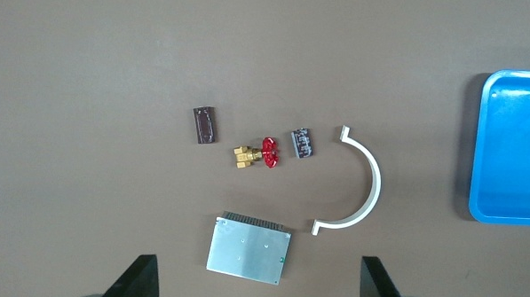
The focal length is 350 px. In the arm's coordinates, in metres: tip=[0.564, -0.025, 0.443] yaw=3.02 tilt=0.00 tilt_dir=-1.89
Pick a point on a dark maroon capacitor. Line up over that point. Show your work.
Dark maroon capacitor: at (203, 114)
Spot straight below the gripper: (274, 162)
Gap right in the image ≈ -0.119 m
Gap up in the image ≈ 0.080 m
Image right, in the arm's axes = (cos(yaw), sin(yaw)) = (cos(3.02), sin(3.02)) = (-0.993, 0.121)
Image up, in the arm's axes = (-sin(yaw), cos(yaw)) = (-0.121, -0.993)
Move = gap right * image right + gap up * image up = -0.119 * (-0.993, 0.121) + 0.080 * (-0.121, -0.993) = (0.108, -0.094) m
Goal = tip + move = (0.564, -0.025) + (0.108, -0.094) = (0.672, -0.119) m
Distance to move = sqrt(0.108^2 + (-0.094)^2) = 0.143 m
Lined up already (within 0.02 m)? 0.143 >= 0.02, so no
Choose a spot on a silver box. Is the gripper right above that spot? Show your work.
Silver box: at (249, 246)
Spot straight below the gripper: (274, 162)
Gap right in the image ≈ -0.047 m
Gap up in the image ≈ -0.146 m
Image right, in the arm's axes = (cos(yaw), sin(yaw)) = (cos(3.02), sin(3.02)) = (-0.993, 0.121)
Image up, in the arm's axes = (-sin(yaw), cos(yaw)) = (-0.121, -0.993)
Move = gap right * image right + gap up * image up = -0.047 * (-0.993, 0.121) + (-0.146) * (-0.121, -0.993) = (0.064, 0.139) m
Goal = tip + move = (0.564, -0.025) + (0.064, 0.139) = (0.628, 0.114) m
Distance to move = sqrt(0.064^2 + 0.139^2) = 0.153 m
Lined up (within 0.02 m)? 0.153 >= 0.02, so no
